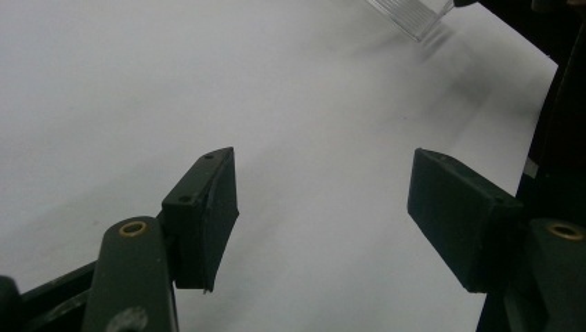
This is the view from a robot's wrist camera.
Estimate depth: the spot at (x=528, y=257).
6.6 centimeters.

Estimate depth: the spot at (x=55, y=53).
17.1 centimeters.

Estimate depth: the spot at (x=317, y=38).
26.9 centimeters.

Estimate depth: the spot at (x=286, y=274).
15.6 centimeters.

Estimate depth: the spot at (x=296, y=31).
26.4 centimeters.

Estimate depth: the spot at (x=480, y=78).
34.5 centimeters.

